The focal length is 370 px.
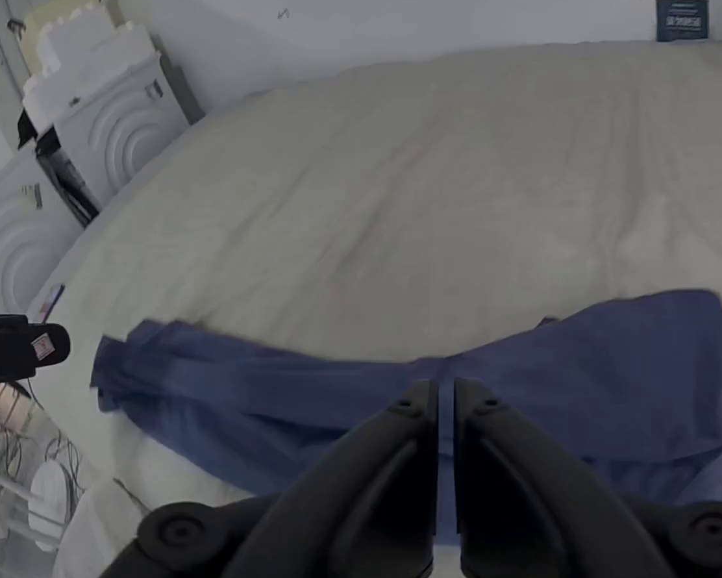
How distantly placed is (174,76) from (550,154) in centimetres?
169.4

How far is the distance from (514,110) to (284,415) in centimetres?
55.5

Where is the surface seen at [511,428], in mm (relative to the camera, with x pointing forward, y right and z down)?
(78, 33, 34)

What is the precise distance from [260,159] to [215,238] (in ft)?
0.790

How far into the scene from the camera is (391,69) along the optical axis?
90.9 centimetres

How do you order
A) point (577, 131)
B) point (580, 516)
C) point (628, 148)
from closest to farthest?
point (580, 516)
point (628, 148)
point (577, 131)

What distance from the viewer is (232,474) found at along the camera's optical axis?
0.292m

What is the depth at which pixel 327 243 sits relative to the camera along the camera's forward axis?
458mm

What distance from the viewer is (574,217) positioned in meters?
0.336

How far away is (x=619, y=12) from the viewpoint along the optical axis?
2.105 feet

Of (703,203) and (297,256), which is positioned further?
(297,256)

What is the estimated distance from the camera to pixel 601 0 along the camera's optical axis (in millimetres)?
644

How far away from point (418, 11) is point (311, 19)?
37.9 centimetres

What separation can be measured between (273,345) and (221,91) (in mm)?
1440

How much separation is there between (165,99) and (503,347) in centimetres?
161.5

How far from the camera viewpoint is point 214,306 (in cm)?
46.6

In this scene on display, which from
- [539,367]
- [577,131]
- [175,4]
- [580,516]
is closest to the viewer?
[580,516]

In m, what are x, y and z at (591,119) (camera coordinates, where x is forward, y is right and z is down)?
(0.433, 0.340, -0.251)

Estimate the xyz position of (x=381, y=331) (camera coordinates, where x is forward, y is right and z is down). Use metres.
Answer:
(0.347, 0.018, 0.040)

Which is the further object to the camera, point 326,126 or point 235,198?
point 326,126

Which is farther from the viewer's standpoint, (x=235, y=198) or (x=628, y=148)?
(x=235, y=198)

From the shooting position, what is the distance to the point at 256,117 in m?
0.978

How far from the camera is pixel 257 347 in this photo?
1.267 ft
